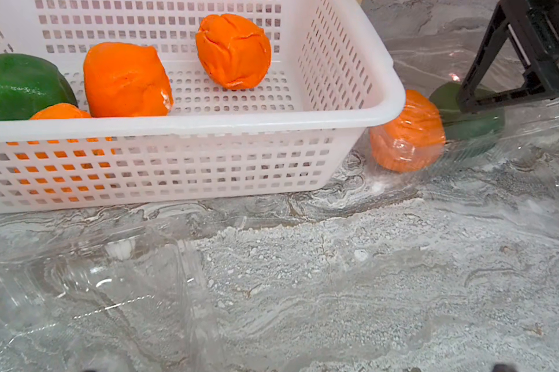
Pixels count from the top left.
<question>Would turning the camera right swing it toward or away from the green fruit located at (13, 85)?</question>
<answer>Away from</answer>
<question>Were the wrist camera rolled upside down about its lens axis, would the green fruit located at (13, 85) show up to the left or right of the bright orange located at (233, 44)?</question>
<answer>Right</answer>
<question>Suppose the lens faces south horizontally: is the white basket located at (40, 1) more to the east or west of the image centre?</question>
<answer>East</answer>
